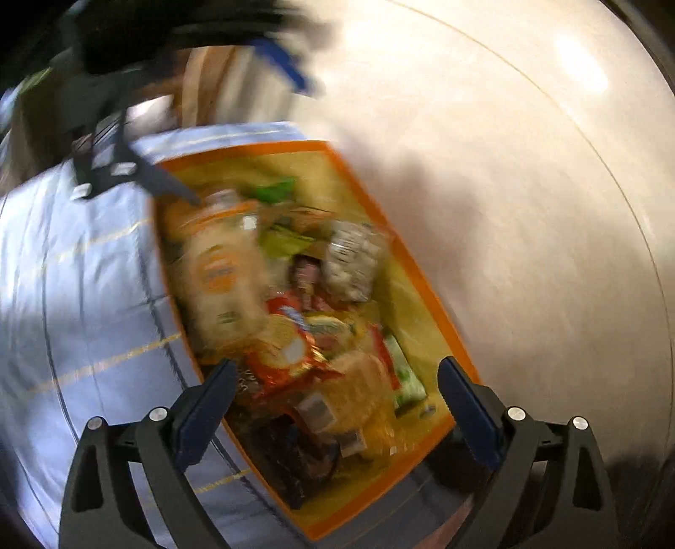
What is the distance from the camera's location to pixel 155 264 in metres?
0.267

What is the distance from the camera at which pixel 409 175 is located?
28.4 cm

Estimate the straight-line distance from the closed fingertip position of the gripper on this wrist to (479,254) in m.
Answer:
0.190

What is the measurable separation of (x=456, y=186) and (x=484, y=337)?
0.539 ft

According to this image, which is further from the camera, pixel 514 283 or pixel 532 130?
pixel 514 283

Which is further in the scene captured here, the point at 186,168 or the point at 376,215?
the point at 376,215

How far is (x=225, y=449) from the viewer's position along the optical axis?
21.8 centimetres

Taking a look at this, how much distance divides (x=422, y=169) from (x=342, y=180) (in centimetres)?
10.0

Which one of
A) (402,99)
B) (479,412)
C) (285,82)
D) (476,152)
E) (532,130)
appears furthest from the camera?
(285,82)

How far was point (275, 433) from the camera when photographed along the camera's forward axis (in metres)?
0.208

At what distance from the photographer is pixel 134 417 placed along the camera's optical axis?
0.186 meters

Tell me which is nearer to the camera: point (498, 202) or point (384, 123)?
point (498, 202)

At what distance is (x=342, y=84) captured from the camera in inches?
12.68

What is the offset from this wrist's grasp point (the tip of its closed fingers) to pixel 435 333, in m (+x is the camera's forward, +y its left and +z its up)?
(0.134, -0.100, -0.014)

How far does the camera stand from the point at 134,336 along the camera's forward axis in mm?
225

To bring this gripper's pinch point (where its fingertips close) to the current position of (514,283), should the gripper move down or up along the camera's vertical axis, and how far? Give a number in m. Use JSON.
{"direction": "up", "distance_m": 0.040}

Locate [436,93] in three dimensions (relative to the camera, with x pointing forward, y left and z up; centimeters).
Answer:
(21.5, -10.6, 21.5)

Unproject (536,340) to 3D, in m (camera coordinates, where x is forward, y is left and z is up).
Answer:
(0.199, -0.193, -0.053)

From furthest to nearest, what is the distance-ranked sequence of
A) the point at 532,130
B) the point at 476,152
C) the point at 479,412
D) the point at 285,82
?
the point at 285,82 > the point at 476,152 > the point at 532,130 > the point at 479,412

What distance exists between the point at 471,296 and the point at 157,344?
1.152ft

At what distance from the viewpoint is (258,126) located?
0.454m

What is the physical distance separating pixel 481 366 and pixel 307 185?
1.007ft

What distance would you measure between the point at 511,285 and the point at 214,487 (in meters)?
0.374

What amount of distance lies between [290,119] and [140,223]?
0.368m

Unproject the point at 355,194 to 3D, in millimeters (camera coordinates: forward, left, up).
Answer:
(306, -17, 113)

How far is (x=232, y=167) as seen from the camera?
0.256 meters

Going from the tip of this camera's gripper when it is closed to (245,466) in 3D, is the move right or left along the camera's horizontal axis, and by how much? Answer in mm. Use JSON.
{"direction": "left", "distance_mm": 104}
